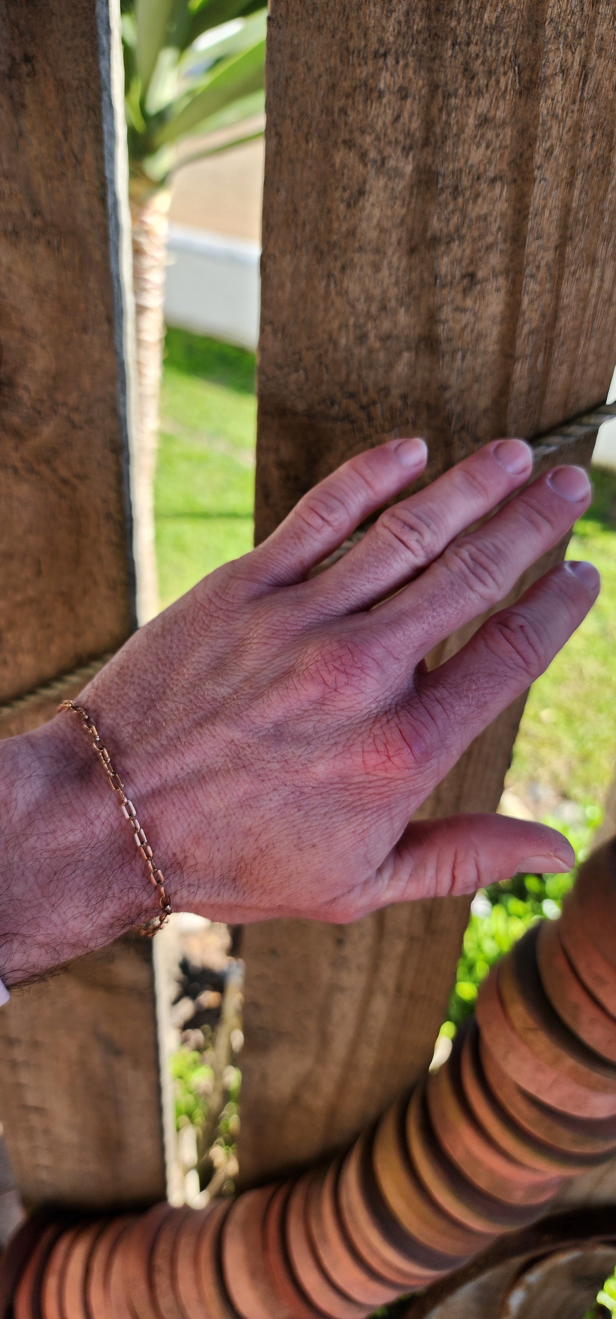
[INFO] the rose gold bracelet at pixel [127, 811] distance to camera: 27.5 centimeters
